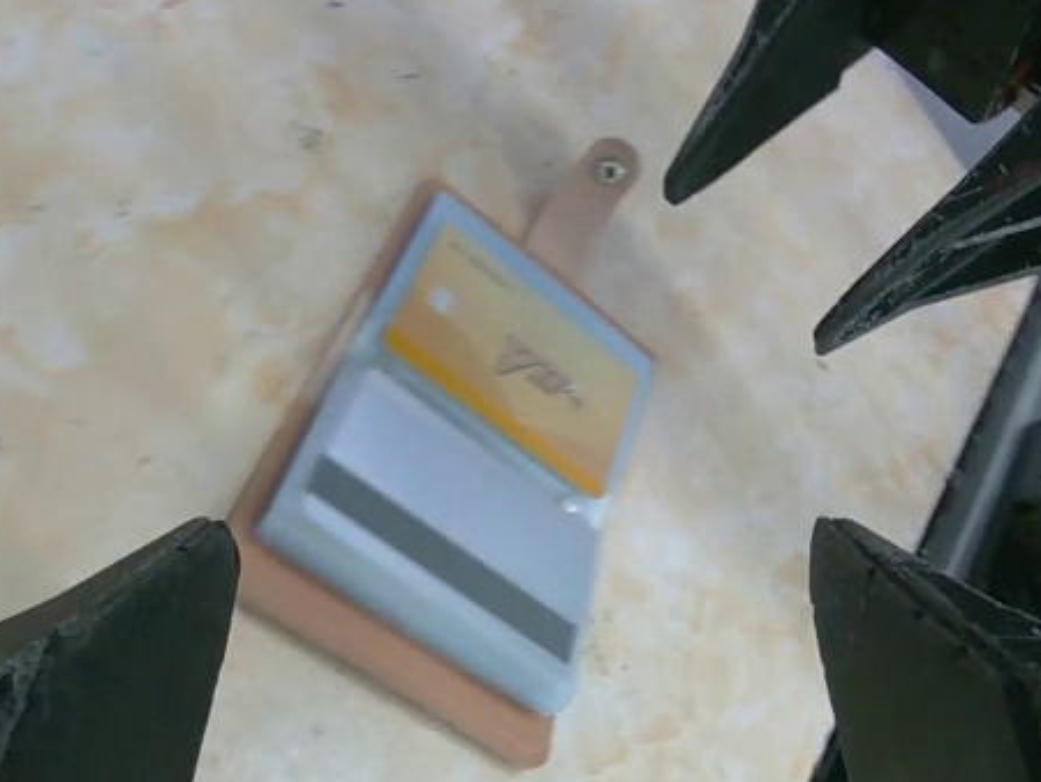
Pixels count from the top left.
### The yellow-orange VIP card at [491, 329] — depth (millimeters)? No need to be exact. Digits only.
307

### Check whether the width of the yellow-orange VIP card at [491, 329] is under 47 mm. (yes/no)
no

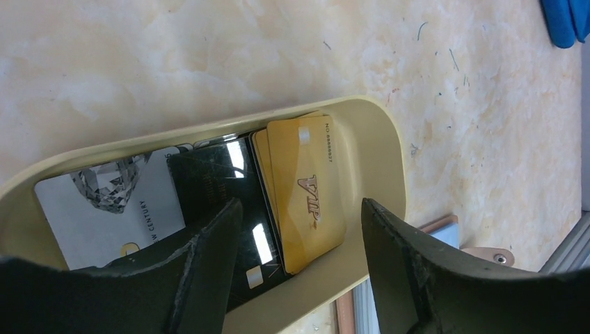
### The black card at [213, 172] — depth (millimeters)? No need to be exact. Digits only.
146

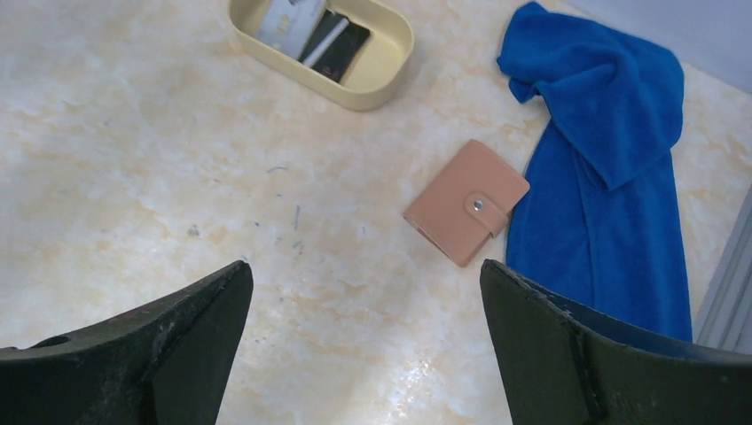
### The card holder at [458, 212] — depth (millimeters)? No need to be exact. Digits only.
354

